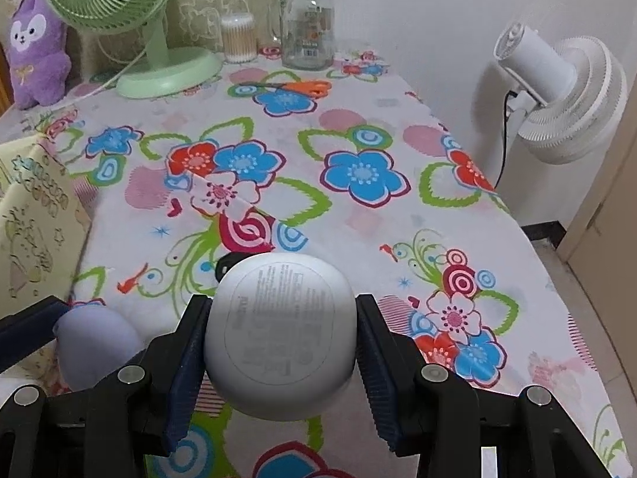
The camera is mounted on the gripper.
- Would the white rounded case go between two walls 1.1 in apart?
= no
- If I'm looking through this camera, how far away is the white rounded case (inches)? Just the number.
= 3.6
